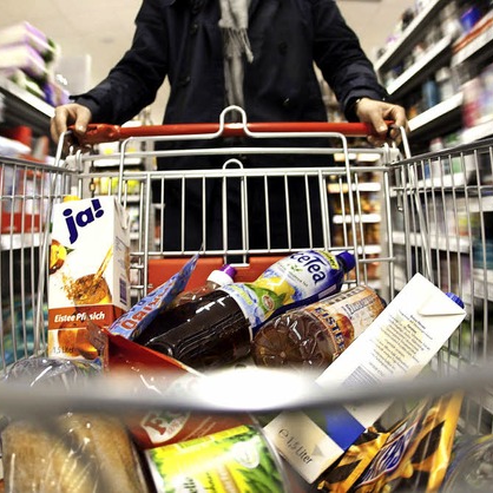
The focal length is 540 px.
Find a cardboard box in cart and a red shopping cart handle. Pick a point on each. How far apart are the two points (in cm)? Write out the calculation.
Cardboard box in cart: at (86, 273), depth ≈ 70.7 cm
Red shopping cart handle: at (210, 129), depth ≈ 88.8 cm
Gap across the image ≈ 27.0 cm
Depth gap = 88.8 - 70.7 = 18.1 cm
Distance = sqrt(gap across the image^2 + depth gap^2) = sqrt(27.0^2 + 18.1^2) = 32.5 cm
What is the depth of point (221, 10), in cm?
111.7
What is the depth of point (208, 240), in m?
1.06
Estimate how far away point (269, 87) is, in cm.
109.7
